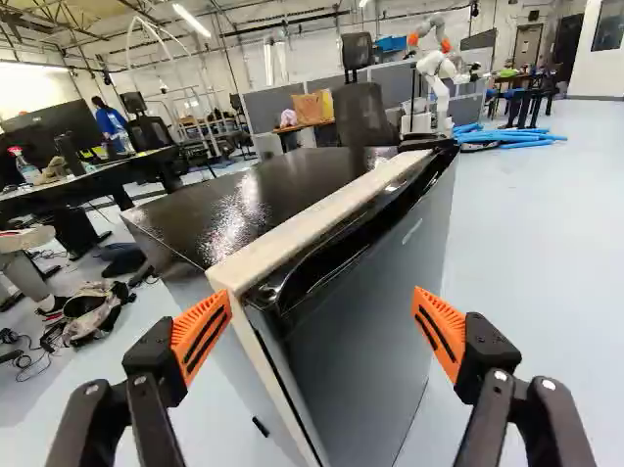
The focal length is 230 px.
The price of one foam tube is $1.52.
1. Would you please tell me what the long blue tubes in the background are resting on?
The long blue tubes are lying on the floor.
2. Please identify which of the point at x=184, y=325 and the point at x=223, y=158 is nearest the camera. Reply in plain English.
The point at x=184, y=325 is closer.
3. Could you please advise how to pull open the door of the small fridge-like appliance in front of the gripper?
Pull gently by the recessed top edge.
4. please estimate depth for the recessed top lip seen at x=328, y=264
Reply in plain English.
I'd estimate 0.21m.
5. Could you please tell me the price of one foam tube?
One foam tube costs $1.52.
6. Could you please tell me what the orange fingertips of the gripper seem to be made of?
They seem to be made of a flexible rubber or plastic.
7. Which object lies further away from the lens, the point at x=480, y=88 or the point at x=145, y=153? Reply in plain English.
The point at x=480, y=88 is further away.
